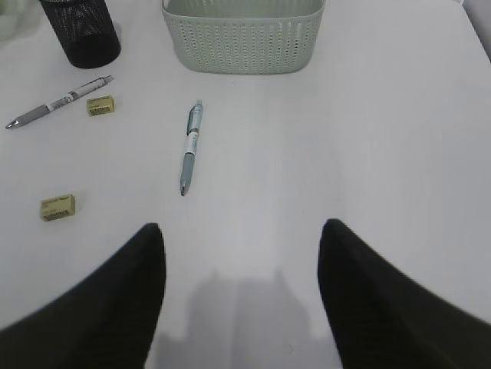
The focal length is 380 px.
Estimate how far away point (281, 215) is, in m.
0.380
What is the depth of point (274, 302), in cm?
32.9
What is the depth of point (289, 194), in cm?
39.4
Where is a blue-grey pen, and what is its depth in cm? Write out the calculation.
Pixel: (41, 111)
Endpoints: (6, 129), (111, 76)
Size in the image = √((111 − 6)² + (129 − 76)²) = 118 px
True size ≈ 14.6 cm
Depth = focal length × true size / size in the image = 380 × 14.6 / 118 = 47.0 cm
